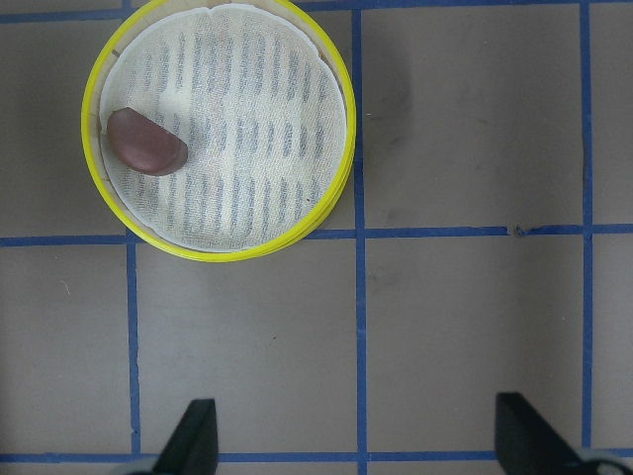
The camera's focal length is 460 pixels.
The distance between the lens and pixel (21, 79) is 48.4cm.
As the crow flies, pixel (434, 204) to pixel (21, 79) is 45.8cm.
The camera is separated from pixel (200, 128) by 40.6cm.
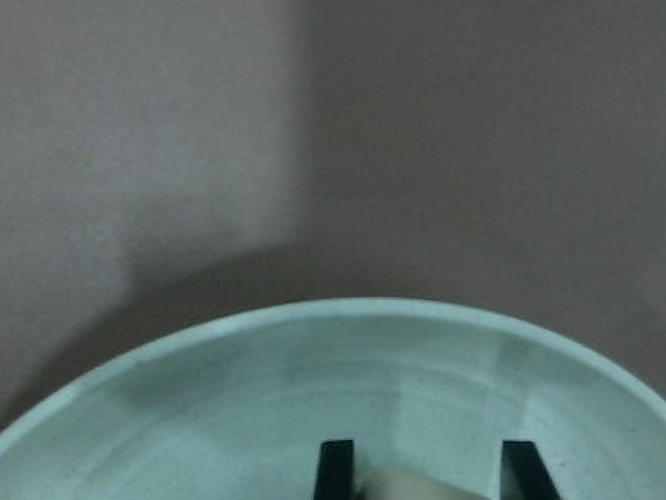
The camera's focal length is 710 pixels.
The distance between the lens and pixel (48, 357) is 15.9cm.
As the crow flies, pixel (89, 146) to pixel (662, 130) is 12.5cm.
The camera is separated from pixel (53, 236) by 15.2cm.
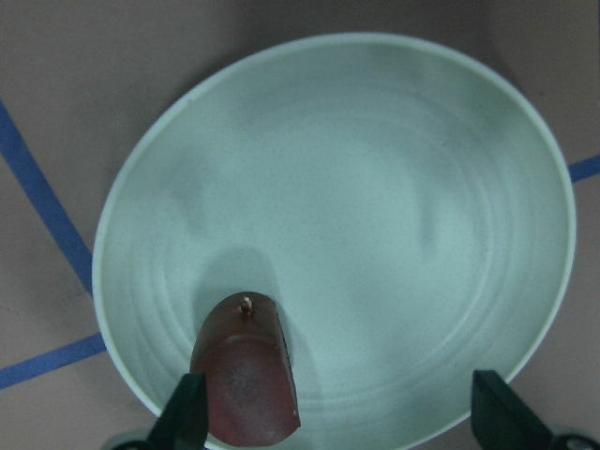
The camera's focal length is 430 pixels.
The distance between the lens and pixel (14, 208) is 17.2cm.
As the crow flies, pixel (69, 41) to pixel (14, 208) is 6.9cm.
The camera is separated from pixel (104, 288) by 16.2cm.
